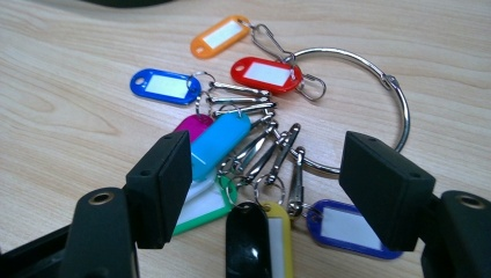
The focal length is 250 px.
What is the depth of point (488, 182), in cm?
13.2
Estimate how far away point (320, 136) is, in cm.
14.5
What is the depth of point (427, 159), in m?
0.138
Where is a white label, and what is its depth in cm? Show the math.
Pixel: (166, 86)
Endpoints: (148, 82), (187, 90)
Apparent span = sqrt((187 - 148)^2 + (90 - 82)^2) = 40 px
Physical span ≈ 2.7 cm
Depth = focal length * physical span / apparent span = 250 * 2.7 / 40 = 16.9 cm
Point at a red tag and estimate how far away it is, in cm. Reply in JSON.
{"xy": [263, 74], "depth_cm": 15.6}
